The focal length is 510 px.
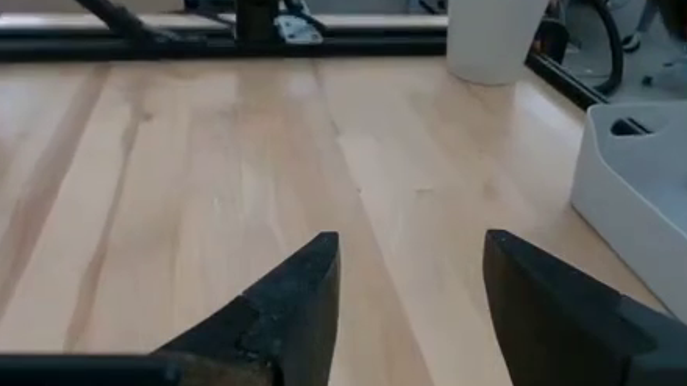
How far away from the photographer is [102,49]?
603 millimetres

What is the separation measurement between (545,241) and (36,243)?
1.198ft

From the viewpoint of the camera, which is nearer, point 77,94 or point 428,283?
point 428,283

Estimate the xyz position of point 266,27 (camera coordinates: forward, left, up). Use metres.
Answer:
(0.637, 0.097, 0.210)

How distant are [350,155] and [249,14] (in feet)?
0.894

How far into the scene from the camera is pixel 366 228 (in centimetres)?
38.5

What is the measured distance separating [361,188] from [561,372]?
1.171 feet

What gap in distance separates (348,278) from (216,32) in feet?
1.466

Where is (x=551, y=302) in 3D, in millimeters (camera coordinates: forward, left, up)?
(74, -31, -16)

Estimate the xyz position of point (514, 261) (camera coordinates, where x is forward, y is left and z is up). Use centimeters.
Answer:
(8.7, -3.0, -1.2)

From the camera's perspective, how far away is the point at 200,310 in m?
0.314

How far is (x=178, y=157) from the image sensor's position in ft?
1.474

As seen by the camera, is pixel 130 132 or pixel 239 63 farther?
pixel 239 63

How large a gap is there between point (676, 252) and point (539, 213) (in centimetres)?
11.6

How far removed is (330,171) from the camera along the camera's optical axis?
1.463 feet

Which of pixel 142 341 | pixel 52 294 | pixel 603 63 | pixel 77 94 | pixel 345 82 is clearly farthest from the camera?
pixel 603 63

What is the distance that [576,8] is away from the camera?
3.396 m

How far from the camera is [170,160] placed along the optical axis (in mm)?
444

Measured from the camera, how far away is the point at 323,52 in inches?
26.12

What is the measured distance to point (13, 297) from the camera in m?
0.313

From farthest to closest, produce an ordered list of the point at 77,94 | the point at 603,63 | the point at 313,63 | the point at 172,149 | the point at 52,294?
the point at 603,63, the point at 313,63, the point at 77,94, the point at 172,149, the point at 52,294

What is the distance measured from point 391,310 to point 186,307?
0.412 ft

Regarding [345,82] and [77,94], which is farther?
[345,82]
